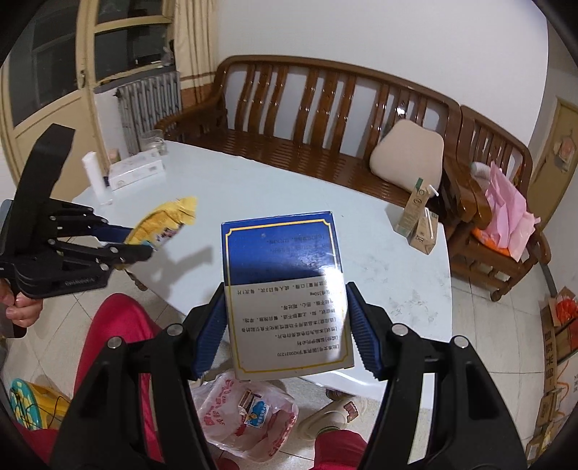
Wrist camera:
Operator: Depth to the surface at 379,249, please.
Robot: Depth: 0.434 m.
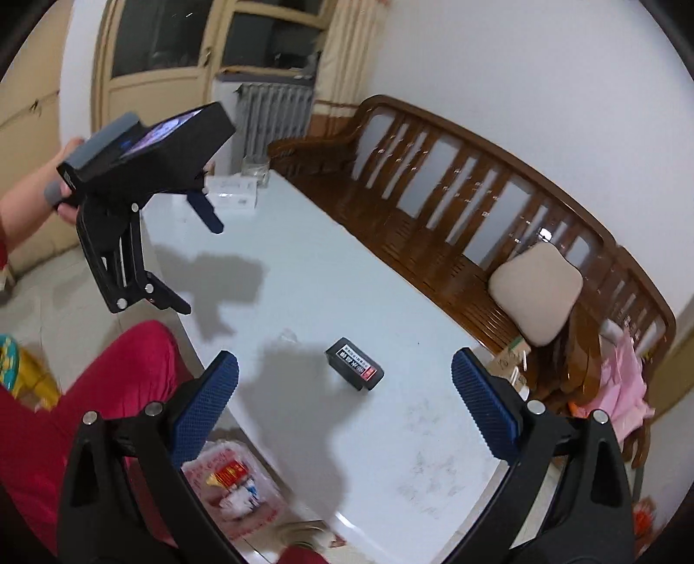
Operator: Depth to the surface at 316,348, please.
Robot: Depth: 0.439 m.
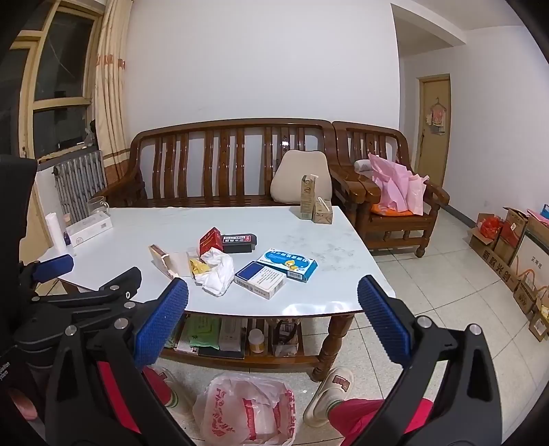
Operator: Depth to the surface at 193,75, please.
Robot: Depth: 1.289 m.
